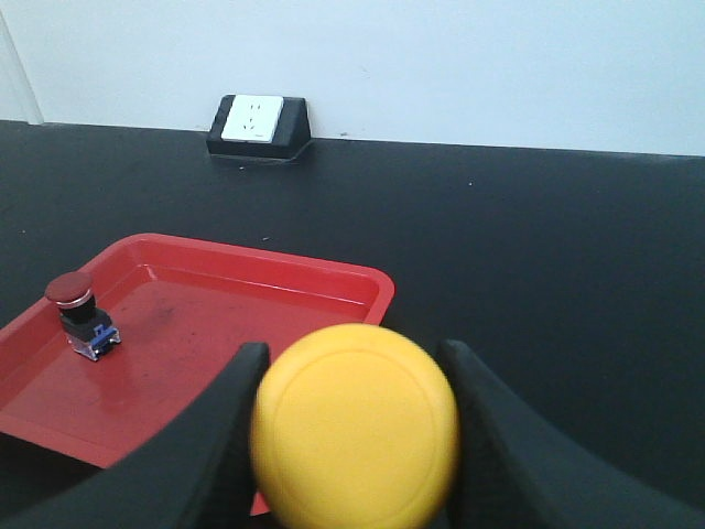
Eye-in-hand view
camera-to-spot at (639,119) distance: 0.75 m.
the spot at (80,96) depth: 1.03 m.
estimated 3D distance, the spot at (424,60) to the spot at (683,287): 0.46 m.
